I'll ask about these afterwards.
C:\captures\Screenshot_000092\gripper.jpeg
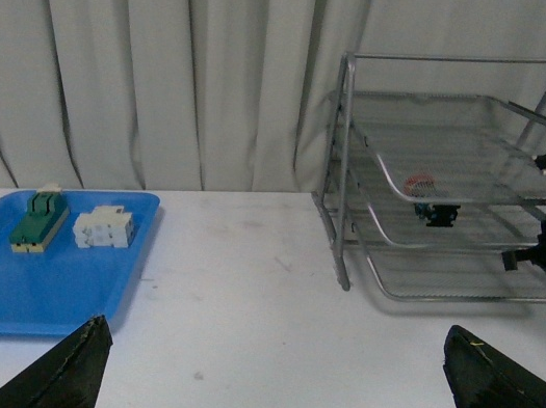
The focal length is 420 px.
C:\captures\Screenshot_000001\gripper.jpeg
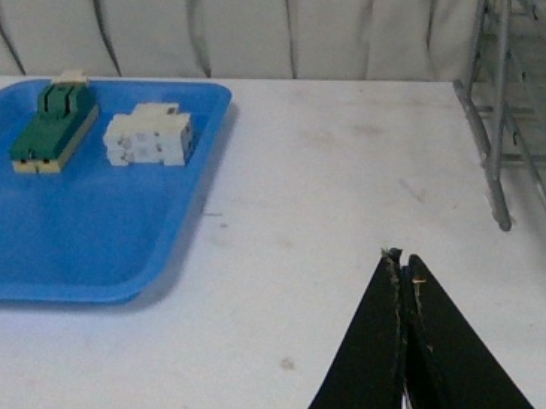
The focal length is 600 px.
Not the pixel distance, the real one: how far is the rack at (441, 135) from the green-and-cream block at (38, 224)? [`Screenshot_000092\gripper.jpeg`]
~652 millimeters
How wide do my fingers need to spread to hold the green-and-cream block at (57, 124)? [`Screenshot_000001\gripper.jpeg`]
Somewhere near 55 millimeters.
